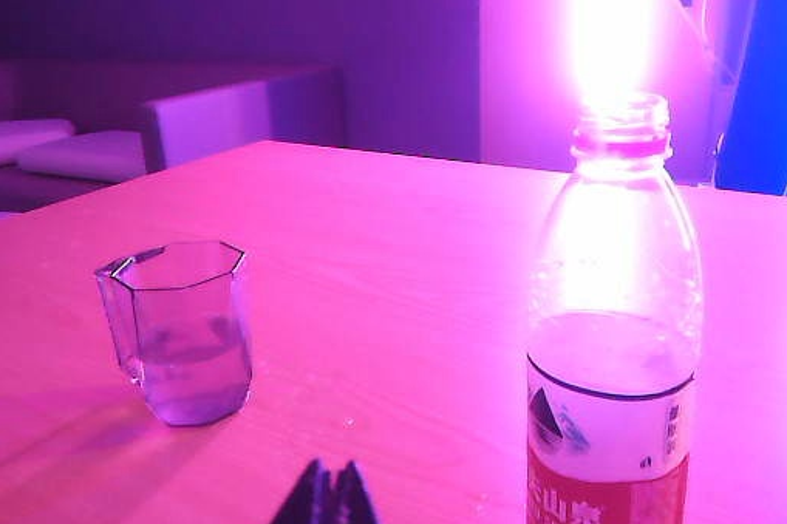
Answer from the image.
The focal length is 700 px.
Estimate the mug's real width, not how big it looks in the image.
3.3 in
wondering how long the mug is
4.7 in
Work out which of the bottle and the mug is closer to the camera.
the bottle
